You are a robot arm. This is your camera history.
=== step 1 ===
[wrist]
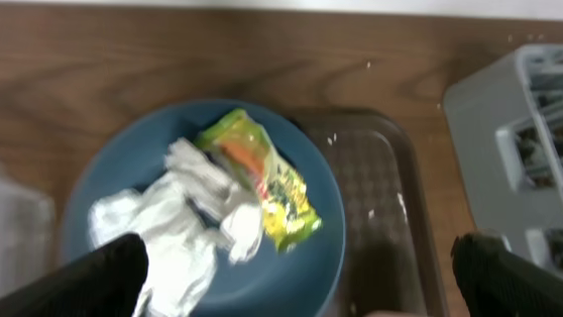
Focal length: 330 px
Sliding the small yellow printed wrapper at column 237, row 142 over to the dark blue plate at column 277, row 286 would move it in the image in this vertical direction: down.
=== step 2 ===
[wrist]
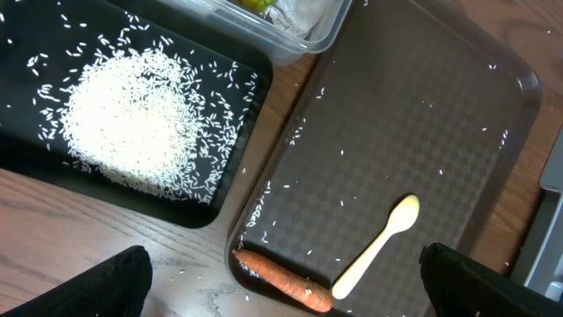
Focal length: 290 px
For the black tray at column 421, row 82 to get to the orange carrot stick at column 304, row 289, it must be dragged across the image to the left.
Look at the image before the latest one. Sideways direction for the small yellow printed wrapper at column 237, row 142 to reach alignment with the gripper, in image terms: right.
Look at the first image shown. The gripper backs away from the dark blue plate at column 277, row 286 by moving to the right.
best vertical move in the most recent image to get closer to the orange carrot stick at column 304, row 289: down
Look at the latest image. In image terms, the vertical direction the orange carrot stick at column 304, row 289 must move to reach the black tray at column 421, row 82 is up.
